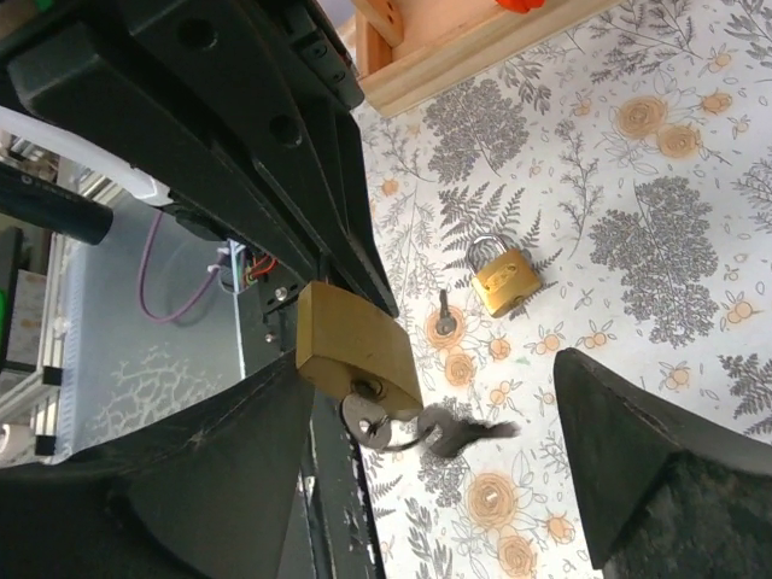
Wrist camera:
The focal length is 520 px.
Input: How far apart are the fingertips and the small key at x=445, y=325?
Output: 30.9 centimeters
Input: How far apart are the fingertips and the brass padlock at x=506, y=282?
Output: 27.9 centimeters
